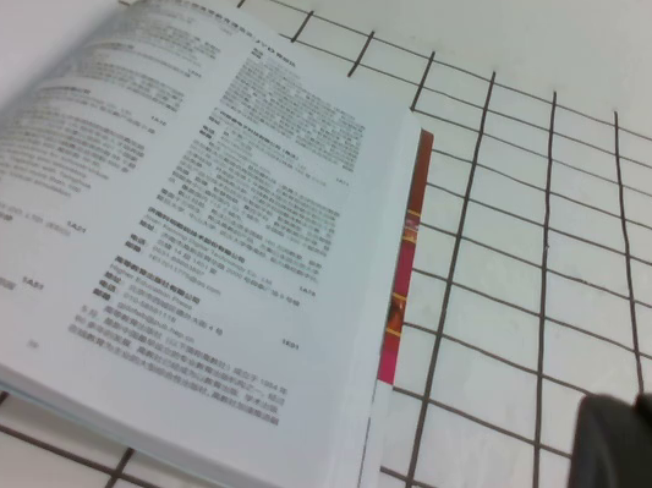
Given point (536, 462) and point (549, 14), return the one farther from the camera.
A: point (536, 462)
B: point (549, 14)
B
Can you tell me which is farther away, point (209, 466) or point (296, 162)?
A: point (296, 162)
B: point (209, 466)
A
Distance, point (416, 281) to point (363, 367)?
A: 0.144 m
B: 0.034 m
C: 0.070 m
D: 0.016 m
C
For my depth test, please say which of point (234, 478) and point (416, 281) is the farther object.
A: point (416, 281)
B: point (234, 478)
A
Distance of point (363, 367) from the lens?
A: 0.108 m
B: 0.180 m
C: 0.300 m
C
